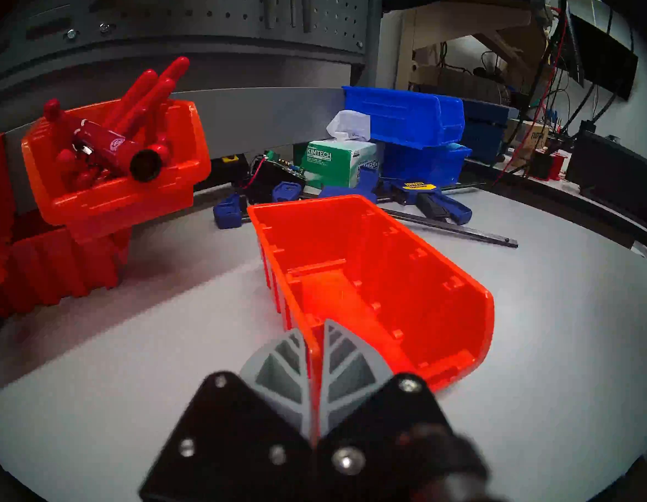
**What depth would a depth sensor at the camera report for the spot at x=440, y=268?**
I'd say 6.4 inches.

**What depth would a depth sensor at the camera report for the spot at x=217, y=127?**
I'd say 12.3 inches.

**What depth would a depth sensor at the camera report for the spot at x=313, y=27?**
I'd say 14.4 inches.

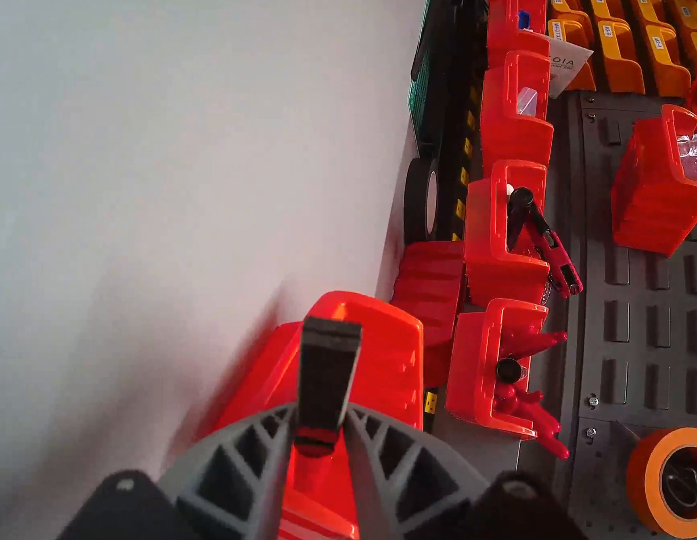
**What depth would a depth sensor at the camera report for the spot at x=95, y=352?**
I'd say 4.1 inches.

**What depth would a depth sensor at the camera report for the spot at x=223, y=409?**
I'd say 6.5 inches.

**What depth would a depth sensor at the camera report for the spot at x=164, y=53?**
I'd say 4.8 inches.

